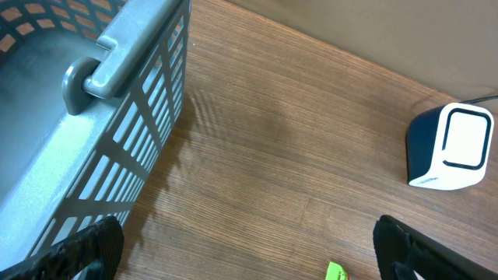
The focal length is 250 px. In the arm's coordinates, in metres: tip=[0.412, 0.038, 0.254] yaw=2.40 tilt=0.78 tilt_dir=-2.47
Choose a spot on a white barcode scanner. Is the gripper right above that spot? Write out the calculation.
White barcode scanner: pixel (450, 131)
Where the gripper would land: (218, 224)
Error right in the image ≈ 0.320 m
Error up in the image ≈ 0.129 m
Image right, in the arm's axes = (cos(yaw), sin(yaw)) = (cos(2.40), sin(2.40)) = (-0.737, 0.675)
Image up, in the arm's axes = (-sin(yaw), cos(yaw)) = (-0.675, -0.737)
Move = error right * image right + error up * image up = 0.320 * (-0.737, 0.675) + 0.129 * (-0.675, -0.737) = (-0.323, 0.121) m
Target = tip + move = (0.412, 0.038) + (-0.323, 0.121) = (0.089, 0.159) m
Length of the move = sqrt((-0.323)^2 + 0.121^2) = 0.345 m
Lined up (within 0.02 m)? 0.345 >= 0.02, so no
